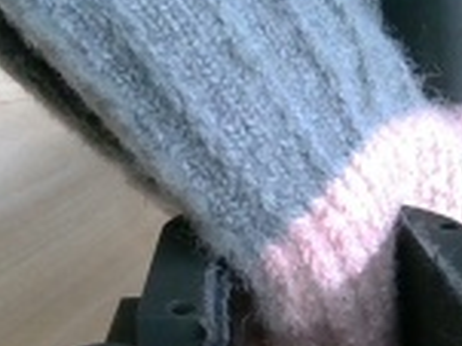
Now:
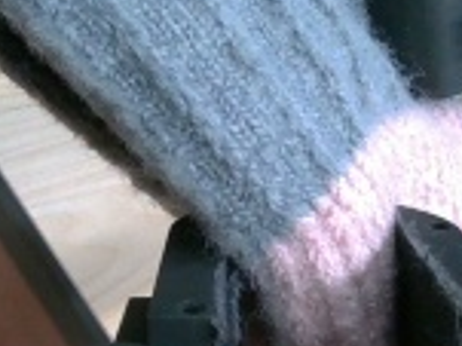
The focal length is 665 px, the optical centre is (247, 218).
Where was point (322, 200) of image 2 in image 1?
moved
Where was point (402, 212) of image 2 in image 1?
moved
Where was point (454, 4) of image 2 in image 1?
moved
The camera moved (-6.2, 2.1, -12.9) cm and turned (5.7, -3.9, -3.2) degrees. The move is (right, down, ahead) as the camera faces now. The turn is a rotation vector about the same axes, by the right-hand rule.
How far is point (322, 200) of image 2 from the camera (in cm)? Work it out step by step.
Match in image 1: it moved, so can't triangulate
Depth ≈ 9.2 cm
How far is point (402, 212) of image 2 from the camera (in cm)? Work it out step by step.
Match in image 1: it moved, so can't triangulate
Depth ≈ 9.8 cm
